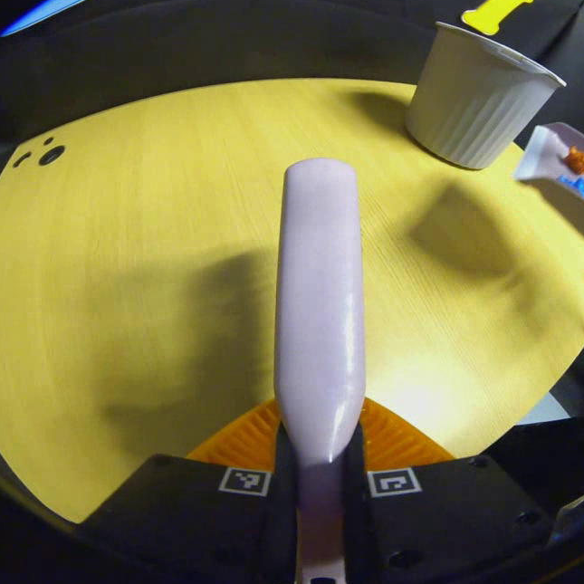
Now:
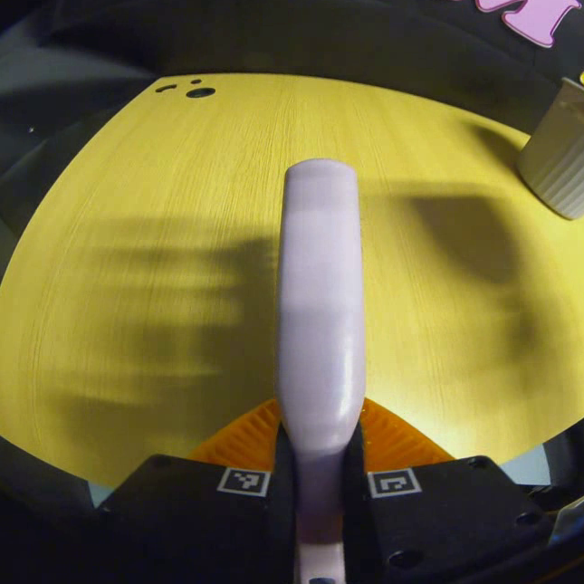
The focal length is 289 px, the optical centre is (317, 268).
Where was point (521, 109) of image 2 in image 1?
[399, 61]
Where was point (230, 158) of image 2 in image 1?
[84, 231]
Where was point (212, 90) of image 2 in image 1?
[62, 147]
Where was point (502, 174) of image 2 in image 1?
[388, 141]
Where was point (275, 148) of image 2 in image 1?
[122, 195]
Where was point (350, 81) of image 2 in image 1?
[203, 84]
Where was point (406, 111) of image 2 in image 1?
[266, 102]
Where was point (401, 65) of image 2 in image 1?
[253, 52]
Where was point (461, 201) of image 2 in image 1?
hidden
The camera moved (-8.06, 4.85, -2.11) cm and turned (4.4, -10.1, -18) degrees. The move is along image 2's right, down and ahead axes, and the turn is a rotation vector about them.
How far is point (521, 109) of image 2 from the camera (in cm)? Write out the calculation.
Same point in image 1: (399, 61)
Lens distortion: too large to triangulate
Depth by eye ≈ 46.9 cm
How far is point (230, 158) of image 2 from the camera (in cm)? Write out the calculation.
Same point in image 1: (84, 231)
Lens distortion: too large to triangulate
Depth by eye ≈ 29.7 cm
